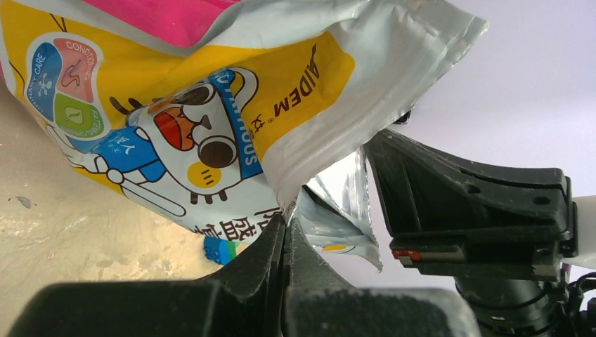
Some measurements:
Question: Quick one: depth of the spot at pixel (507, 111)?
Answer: 741 mm, roughly.

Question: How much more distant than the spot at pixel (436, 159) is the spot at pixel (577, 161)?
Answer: It's 500 mm farther away.

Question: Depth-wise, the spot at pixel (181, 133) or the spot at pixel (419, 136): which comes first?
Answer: Looks like the spot at pixel (181, 133).

